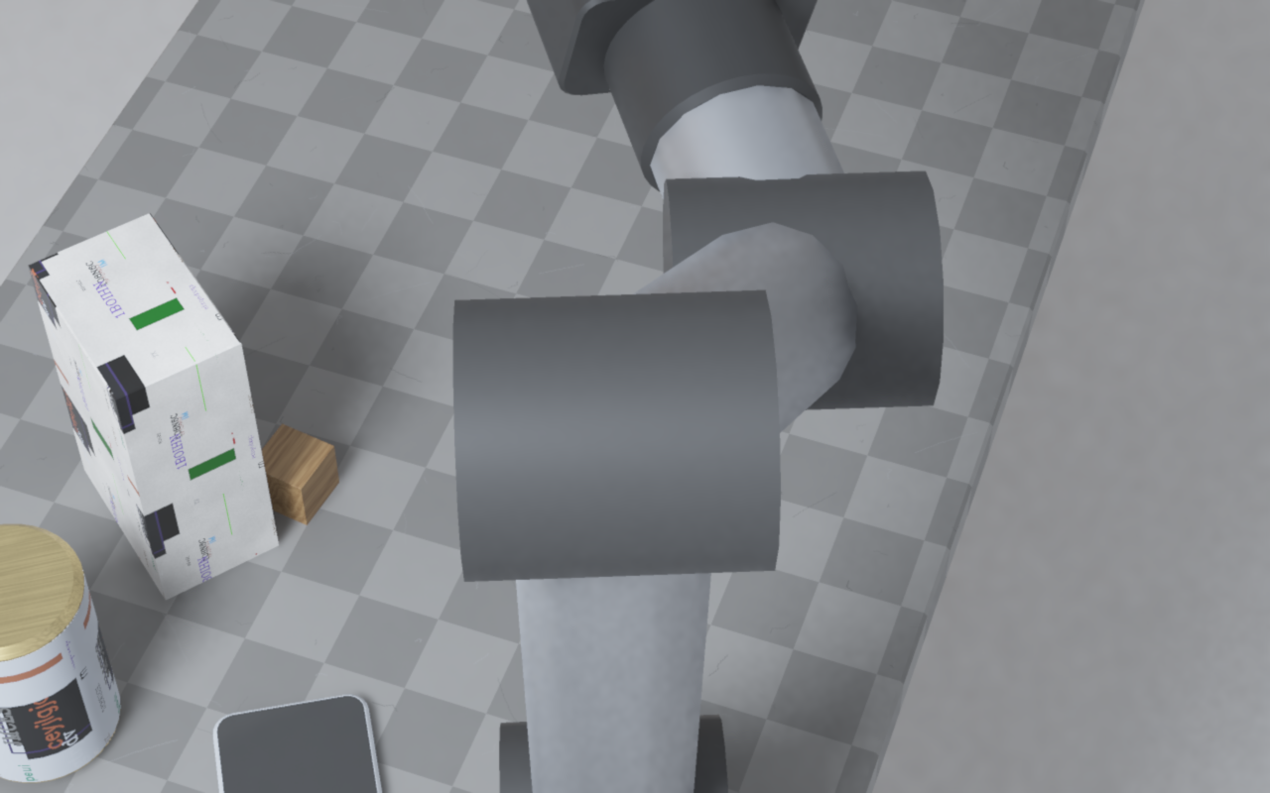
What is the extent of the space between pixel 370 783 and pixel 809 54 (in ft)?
1.783

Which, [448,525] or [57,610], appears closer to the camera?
[57,610]

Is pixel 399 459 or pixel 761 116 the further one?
pixel 399 459

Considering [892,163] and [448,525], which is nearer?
[448,525]

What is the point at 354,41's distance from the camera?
4.897 feet

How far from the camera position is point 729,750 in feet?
3.896

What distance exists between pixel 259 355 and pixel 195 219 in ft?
0.353

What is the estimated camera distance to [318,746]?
1.179 m

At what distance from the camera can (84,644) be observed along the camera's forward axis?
3.700ft

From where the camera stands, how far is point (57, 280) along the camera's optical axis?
116.4 cm

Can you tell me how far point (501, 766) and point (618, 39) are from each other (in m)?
0.299

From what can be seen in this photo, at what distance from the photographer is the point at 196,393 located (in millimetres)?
1147

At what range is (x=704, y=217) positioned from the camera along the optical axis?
34.36 inches

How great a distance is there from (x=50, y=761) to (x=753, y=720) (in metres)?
0.326

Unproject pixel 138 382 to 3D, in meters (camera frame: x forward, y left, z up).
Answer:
(1.125, 0.220, 0.006)

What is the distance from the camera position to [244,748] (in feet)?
3.867

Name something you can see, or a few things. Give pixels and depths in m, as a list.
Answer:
- block [299, 473]: 1.252 m

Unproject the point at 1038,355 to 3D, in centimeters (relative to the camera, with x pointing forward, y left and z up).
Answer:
(231.1, -36.8, 3.8)
